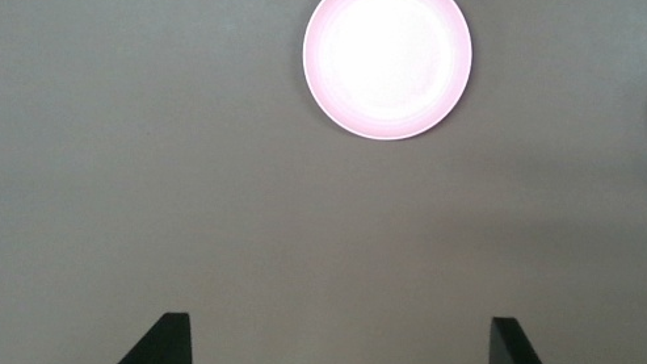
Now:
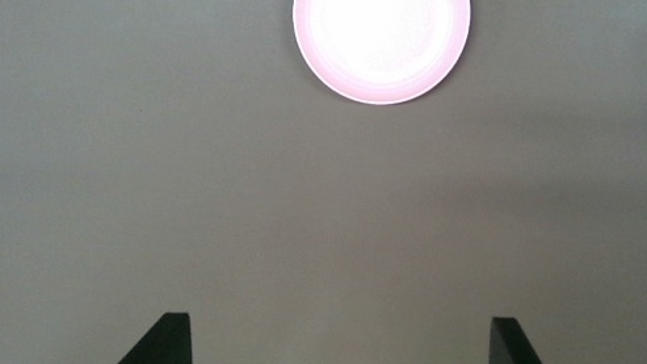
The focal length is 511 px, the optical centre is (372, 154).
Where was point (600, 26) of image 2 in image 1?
[593, 77]
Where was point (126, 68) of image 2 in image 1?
[137, 92]
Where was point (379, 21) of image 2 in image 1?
[385, 61]
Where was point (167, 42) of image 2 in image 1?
[179, 69]
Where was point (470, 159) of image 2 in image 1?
[465, 197]
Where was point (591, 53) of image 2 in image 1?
[584, 101]
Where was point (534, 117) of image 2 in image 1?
[528, 159]
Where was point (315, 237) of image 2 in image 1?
[310, 265]
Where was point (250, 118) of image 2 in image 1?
[254, 146]
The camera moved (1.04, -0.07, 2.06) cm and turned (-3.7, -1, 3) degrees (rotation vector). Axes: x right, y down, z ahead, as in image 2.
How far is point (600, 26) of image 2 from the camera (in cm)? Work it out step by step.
In image 1: (593, 77)
Lens distortion: small
Without the rotation = (593, 77) rotated by (3.7, 1, -3) degrees = (601, 30)
Parallax in y = 30 - 26 = 4 px, too small to triangulate
Depth ≈ 58.3 cm
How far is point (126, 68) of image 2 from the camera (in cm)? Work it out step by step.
In image 1: (137, 92)
Lens distortion: small
Without the rotation = (137, 92) rotated by (3.7, 1, -3) degrees = (142, 71)
Parallax in x = 142 - 126 = 16 px
Pixels from centre = 142 - 372 = -230 px
Depth = (focal length · move right - pixels from centre · move ahead) / parallax = (511 · 1.04 - (-230) · 2.06) / 16 = (531.44 - (-473.8)) / 16 = 1005.24 / 16 = 62.8 cm
